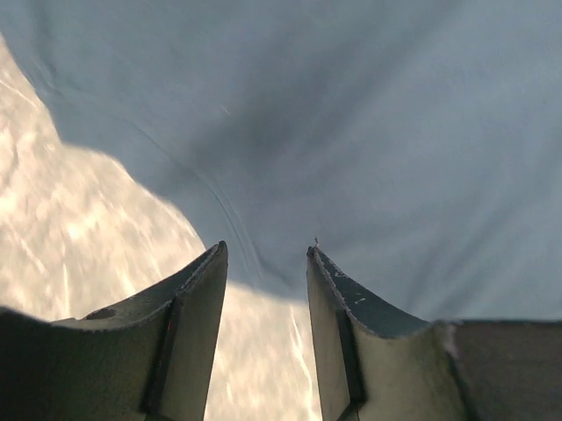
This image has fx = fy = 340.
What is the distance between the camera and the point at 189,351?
9.2 centimeters
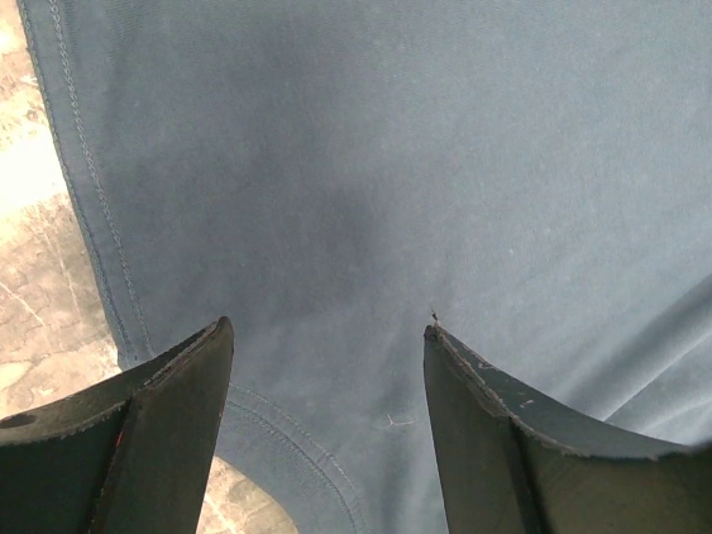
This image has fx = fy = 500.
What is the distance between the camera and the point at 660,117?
22.3 centimeters
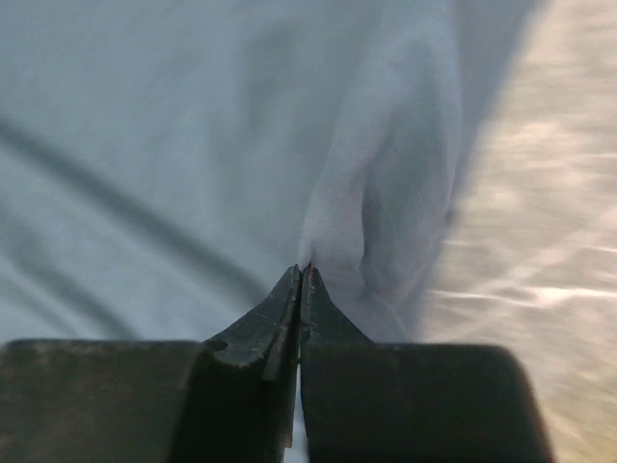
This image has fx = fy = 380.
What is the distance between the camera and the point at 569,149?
20.3 centimeters
